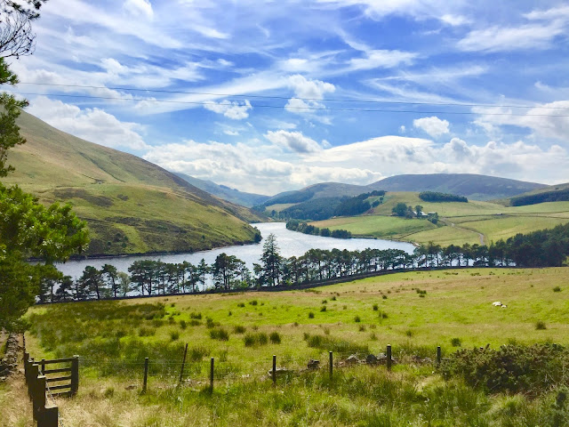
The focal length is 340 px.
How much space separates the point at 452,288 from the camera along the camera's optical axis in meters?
47.4

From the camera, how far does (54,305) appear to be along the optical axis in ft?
160

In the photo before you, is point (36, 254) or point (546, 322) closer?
point (36, 254)

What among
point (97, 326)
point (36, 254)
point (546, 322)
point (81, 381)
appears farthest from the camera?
point (97, 326)

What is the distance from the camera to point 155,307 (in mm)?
42688

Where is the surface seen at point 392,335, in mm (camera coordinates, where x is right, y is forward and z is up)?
(7627, 23734, -8632)

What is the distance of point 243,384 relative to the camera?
14.1 metres

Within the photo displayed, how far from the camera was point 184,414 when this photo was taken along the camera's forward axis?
10508 millimetres

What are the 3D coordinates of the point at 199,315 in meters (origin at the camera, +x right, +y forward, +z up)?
(-8.90, 35.25, -10.68)

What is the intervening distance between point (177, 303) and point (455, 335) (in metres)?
36.3

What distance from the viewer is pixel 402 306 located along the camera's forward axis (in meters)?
37.0

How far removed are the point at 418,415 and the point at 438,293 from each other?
38964 mm

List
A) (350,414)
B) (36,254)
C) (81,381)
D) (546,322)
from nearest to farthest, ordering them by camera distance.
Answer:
(350,414) → (81,381) → (36,254) → (546,322)

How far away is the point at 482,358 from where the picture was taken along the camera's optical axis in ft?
43.7

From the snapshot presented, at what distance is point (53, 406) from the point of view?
7973mm

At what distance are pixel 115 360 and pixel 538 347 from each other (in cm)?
2058

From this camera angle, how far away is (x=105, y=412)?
1027cm

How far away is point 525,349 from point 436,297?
30329 mm

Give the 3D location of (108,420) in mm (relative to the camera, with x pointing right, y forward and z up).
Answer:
(-5101, 9766, -6005)

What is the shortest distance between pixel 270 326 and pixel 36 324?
21.2m

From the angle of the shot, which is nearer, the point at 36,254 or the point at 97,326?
the point at 36,254

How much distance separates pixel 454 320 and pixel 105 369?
27.0 meters

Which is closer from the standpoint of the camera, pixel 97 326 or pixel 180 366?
pixel 180 366
